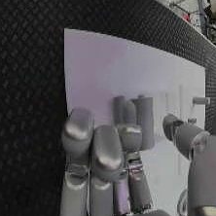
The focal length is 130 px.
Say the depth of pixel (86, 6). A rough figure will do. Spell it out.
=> one hundred sixty-four millimetres
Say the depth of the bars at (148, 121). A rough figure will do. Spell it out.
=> one hundred sixty-seven millimetres
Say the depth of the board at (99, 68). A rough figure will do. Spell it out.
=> one hundred seventy-four millimetres
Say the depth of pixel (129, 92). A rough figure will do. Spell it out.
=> one hundred ninety-four millimetres
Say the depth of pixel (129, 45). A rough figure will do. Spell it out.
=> one hundred ninety-six millimetres
